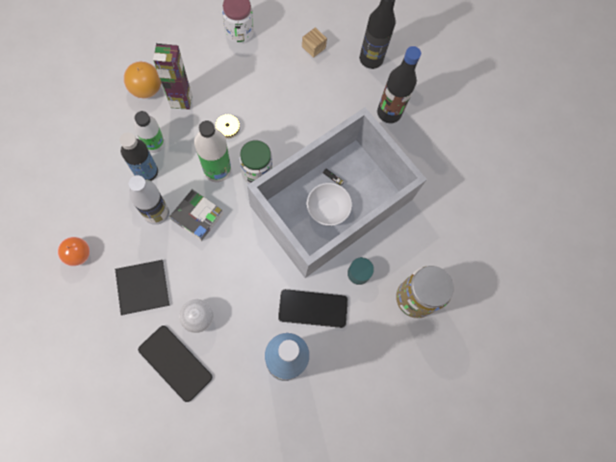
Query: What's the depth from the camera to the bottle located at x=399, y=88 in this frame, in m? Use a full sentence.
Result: The bottle located at x=399, y=88 is at a depth of 1.123m.
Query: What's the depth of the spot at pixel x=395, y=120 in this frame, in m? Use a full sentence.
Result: The spot at pixel x=395, y=120 is at a depth of 1.251m.
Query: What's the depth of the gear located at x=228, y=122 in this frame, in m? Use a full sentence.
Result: The gear located at x=228, y=122 is at a depth of 1.220m.
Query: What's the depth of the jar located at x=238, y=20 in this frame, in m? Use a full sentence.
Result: The jar located at x=238, y=20 is at a depth of 1.223m.
